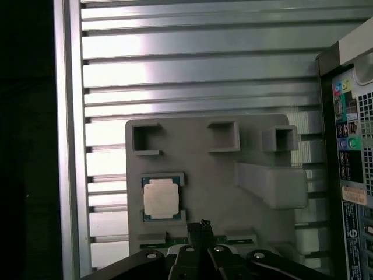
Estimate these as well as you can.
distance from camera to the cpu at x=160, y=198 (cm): 28.6
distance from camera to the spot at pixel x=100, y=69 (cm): 31.3
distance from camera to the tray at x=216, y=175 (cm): 30.4
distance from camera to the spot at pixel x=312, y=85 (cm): 31.8
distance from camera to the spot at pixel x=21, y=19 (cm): 112.7
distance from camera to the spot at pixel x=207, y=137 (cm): 30.5
